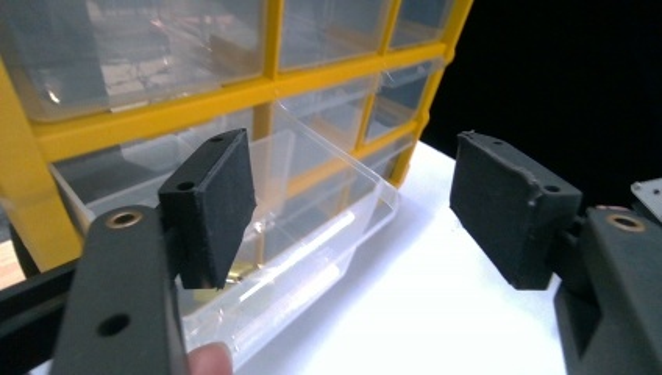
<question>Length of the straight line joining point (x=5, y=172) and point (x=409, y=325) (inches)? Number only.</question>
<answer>12.8</answer>
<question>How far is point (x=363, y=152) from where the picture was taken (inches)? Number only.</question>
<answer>13.9</answer>
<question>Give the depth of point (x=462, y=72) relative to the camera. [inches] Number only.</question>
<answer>40.1</answer>
